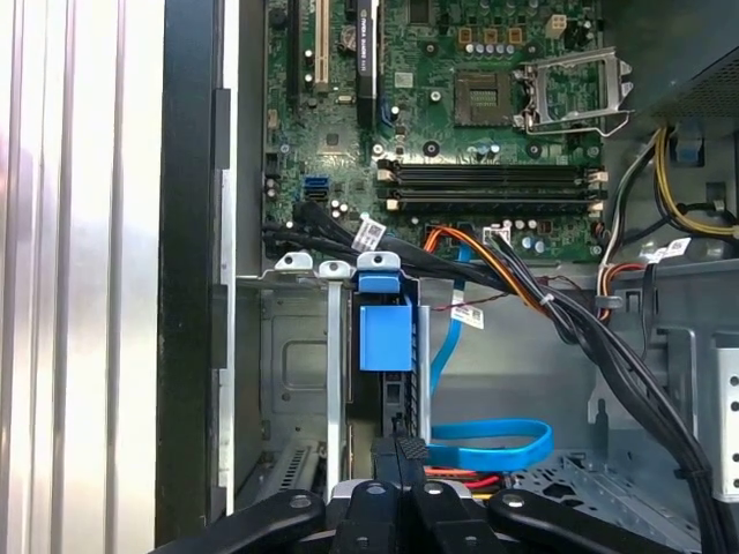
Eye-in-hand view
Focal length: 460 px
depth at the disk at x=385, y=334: 18.4 cm
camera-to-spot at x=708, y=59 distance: 24.0 cm
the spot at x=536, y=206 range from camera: 30.8 cm
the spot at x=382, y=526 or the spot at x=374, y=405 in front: the spot at x=382, y=526
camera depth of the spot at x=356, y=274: 18.7 cm
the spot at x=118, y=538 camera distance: 33.3 cm
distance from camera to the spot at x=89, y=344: 33.9 cm
